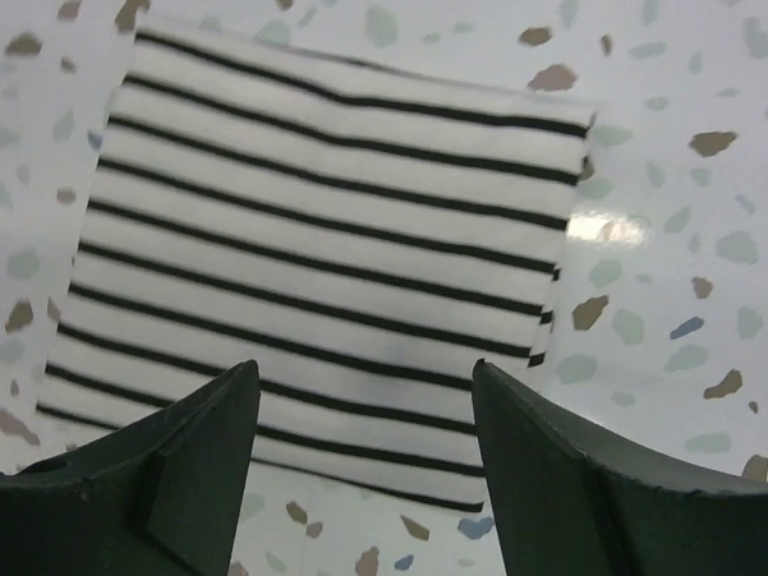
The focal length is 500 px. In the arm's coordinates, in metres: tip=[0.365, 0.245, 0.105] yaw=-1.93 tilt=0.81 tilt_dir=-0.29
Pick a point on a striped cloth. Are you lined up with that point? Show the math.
Striped cloth: at (337, 222)
Where the gripper would land if it went straight down: (380, 338)
Offset right in the picture ≈ -0.020 m
Offset up in the picture ≈ 0.056 m
Picture right, in the arm's axes = (cos(yaw), sin(yaw)) = (cos(-1.93), sin(-1.93)) = (-0.352, -0.936)
Picture up, in the arm's axes = (-sin(yaw), cos(yaw)) = (0.936, -0.352)
Move = offset right × picture right + offset up × picture up = -0.020 × (-0.352, -0.936) + 0.056 × (0.936, -0.352) = (0.059, -0.001) m
New position = tip + move = (0.365, 0.245) + (0.059, -0.001) = (0.424, 0.244) m
Distance to move = √(0.059² + (-0.001)²) = 0.059 m
Lined up (within 0.02 m)? 0.059 ≥ 0.02, so no
